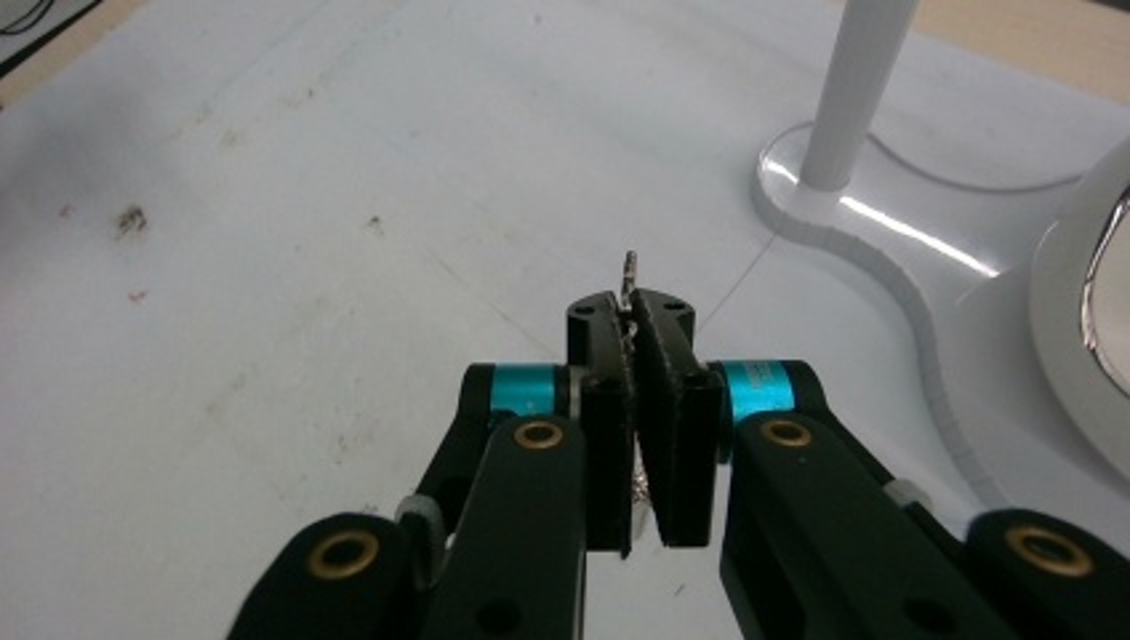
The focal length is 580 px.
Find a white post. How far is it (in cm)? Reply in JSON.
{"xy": [838, 148], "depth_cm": 22.6}
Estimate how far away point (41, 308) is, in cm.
32.3
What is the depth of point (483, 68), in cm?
33.3
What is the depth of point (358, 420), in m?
0.257
